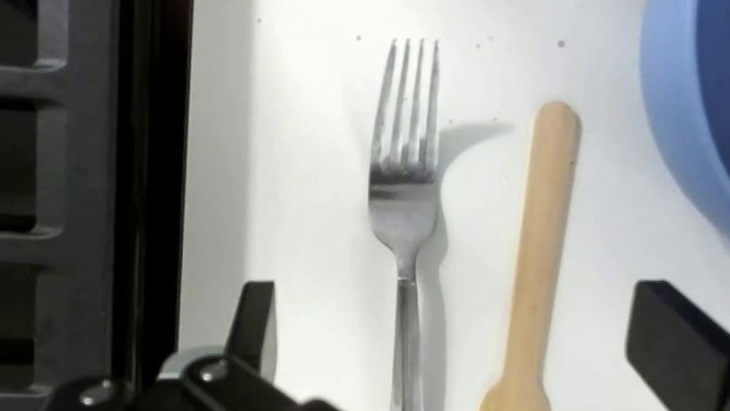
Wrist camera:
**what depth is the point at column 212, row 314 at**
around 24 centimetres

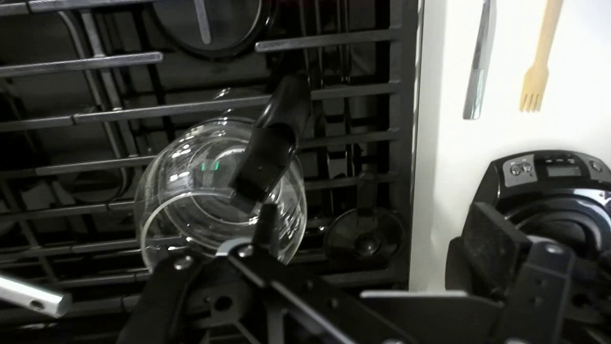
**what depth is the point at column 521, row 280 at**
around 9 centimetres

